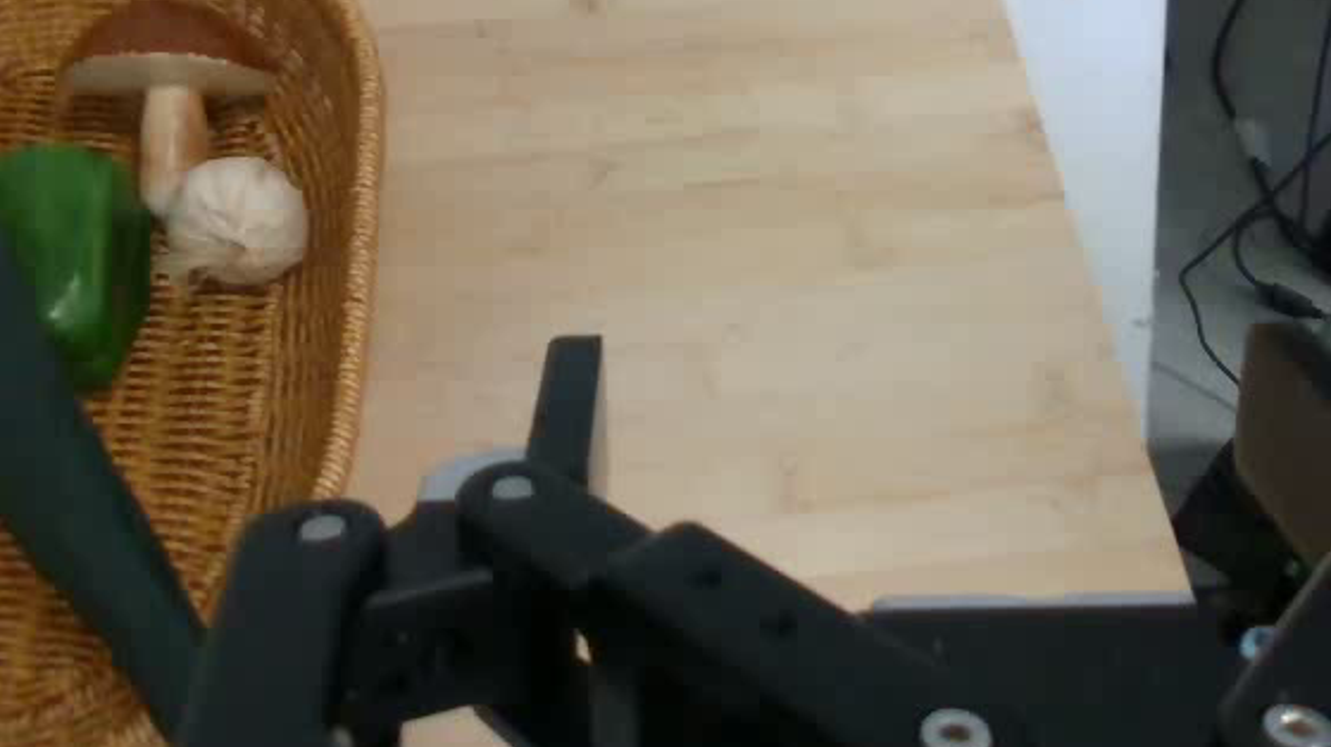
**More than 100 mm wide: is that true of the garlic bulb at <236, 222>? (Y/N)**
N.

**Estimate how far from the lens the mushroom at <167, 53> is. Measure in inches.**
The mushroom at <167, 53> sits about 21.1 in away.

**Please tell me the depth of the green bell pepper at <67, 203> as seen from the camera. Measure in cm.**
Maybe 49.9 cm.

